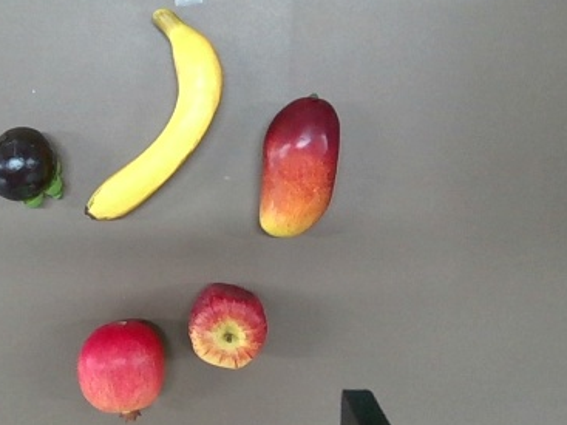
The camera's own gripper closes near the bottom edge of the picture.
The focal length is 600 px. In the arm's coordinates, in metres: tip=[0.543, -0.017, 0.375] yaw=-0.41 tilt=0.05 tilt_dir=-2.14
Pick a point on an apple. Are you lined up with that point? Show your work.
Apple: at (229, 325)
Where the gripper would land: (198, 188)
Offset right in the image: about 0.025 m
Offset up in the image: about -0.105 m
Image right, in the arm's axes = (cos(yaw), sin(yaw)) = (cos(-0.41), sin(-0.41)) = (0.917, -0.399)
Image up, in the arm's axes = (-sin(yaw), cos(yaw)) = (0.399, 0.917)
Move = offset right * image right + offset up * image up = 0.025 * (0.917, -0.399) + (-0.105) * (0.399, 0.917) = (-0.019, -0.106) m
Target = tip + move = (0.543, -0.017) + (-0.019, -0.106) = (0.524, -0.123) m
Length of the move = sqrt((-0.019)^2 + (-0.106)^2) = 0.108 m
Lined up (within 0.02 m)? 0.108 >= 0.02, so no
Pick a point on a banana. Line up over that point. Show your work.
Banana: at (193, 108)
Where the gripper would land: (198, 188)
Offset right in the image: about -0.002 m
Offset up in the image: about 0.072 m
Image right, in the arm's axes = (cos(yaw), sin(yaw)) = (cos(-0.41), sin(-0.41)) = (0.917, -0.399)
Image up, in the arm's axes = (-sin(yaw), cos(yaw)) = (0.399, 0.917)
Move = offset right * image right + offset up * image up = -0.002 * (0.917, -0.399) + 0.072 * (0.399, 0.917) = (0.027, 0.067) m
Target = tip + move = (0.543, -0.017) + (0.027, 0.067) = (0.570, 0.050) m
Length of the move = sqrt(0.027^2 + 0.067^2) = 0.072 m
Lined up already (within 0.02 m)? 0.072 >= 0.02, so no
